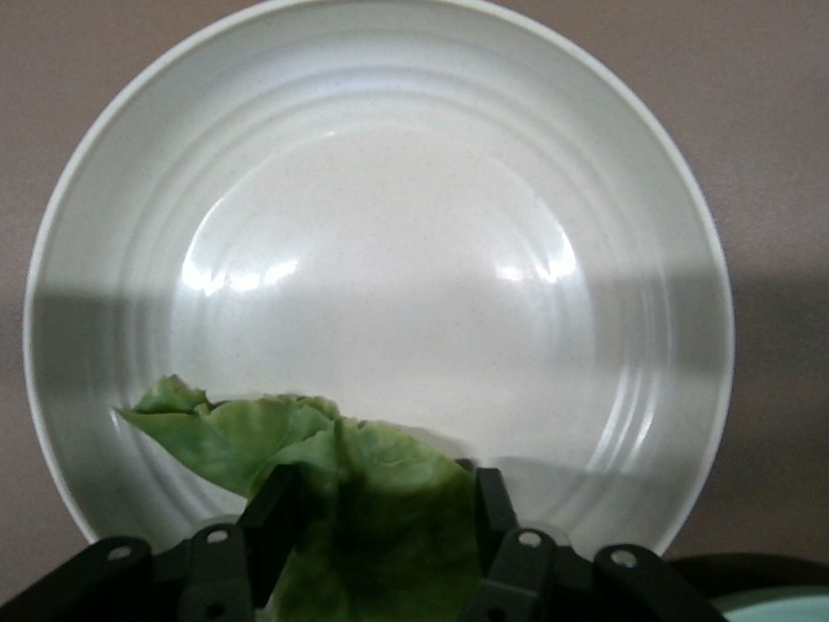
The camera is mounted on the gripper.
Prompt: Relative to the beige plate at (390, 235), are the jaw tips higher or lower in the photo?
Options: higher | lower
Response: lower

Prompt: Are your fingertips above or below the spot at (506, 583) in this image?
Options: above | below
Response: above

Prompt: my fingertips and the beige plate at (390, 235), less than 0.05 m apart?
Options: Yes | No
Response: No

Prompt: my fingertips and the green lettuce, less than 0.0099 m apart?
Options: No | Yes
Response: No

